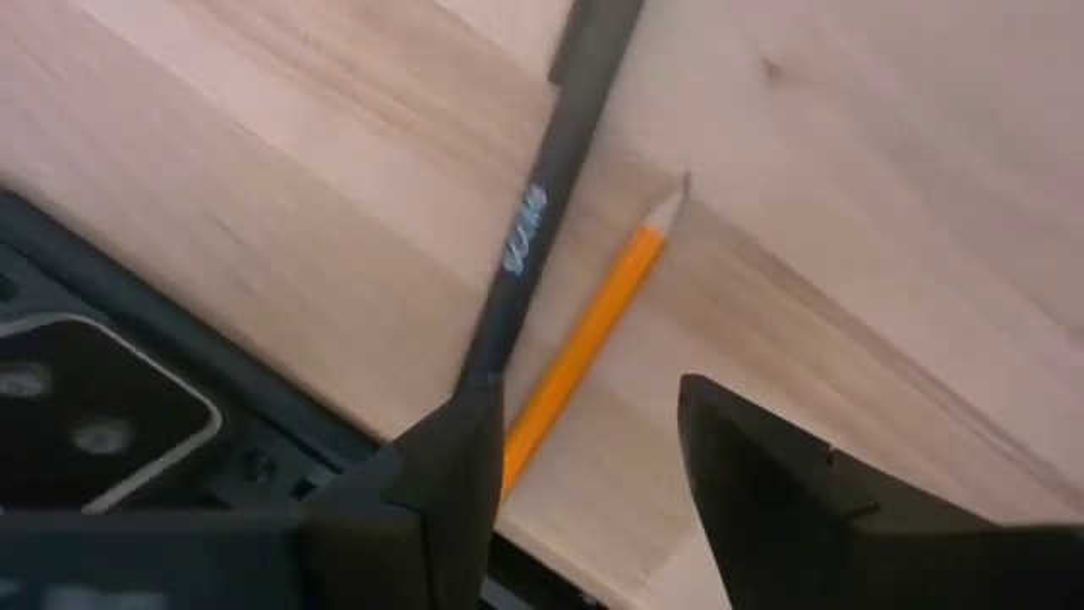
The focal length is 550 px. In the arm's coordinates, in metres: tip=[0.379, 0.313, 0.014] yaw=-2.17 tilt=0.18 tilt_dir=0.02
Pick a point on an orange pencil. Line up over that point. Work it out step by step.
Orange pencil: at (583, 346)
Going straight down, the gripper lands at: (593, 373)
Offset right in the image ≈ -0.003 m
Offset up in the image ≈ 0.006 m
Image right, in the arm's axes = (cos(yaw), sin(yaw)) = (cos(-2.17), sin(-2.17)) = (-0.564, -0.826)
Image up, in the arm's axes = (-sin(yaw), cos(yaw)) = (0.826, -0.564)
Move = offset right × image right + offset up × image up = -0.003 × (-0.564, -0.826) + 0.006 × (0.826, -0.564) = (0.007, -0.001) m
Target = tip + move = (0.379, 0.313) + (0.007, -0.001) = (0.386, 0.312) m
Length of the move = √(0.007² + (-0.001)²) = 0.007 m
Lined up already (within 0.02 m)? 0.007 < 0.02, so yes
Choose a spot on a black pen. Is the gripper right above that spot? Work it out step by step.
Black pen: at (534, 221)
Going straight down, the gripper lands at: (593, 373)
Offset right in the image ≈ -0.013 m
Offset up in the image ≈ 0.033 m
Image right, in the arm's axes = (cos(yaw), sin(yaw)) = (cos(-2.17), sin(-2.17)) = (-0.564, -0.826)
Image up, in the arm's axes = (-sin(yaw), cos(yaw)) = (0.826, -0.564)
Move = offset right × image right + offset up × image up = -0.013 × (-0.564, -0.826) + 0.033 × (0.826, -0.564) = (0.035, -0.008) m
Target = tip + move = (0.379, 0.313) + (0.035, -0.008) = (0.414, 0.305) m
Length of the move = √(0.035² + (-0.008)²) = 0.036 m
Lined up (within 0.02 m)? 0.036 ≥ 0.02, so no
